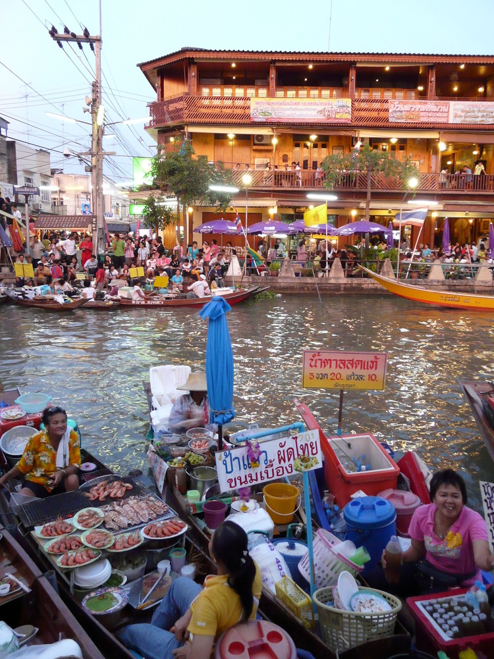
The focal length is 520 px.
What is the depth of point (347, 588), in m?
3.69
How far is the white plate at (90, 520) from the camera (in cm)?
483.4
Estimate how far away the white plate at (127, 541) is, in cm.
451.0
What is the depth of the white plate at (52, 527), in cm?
464.3
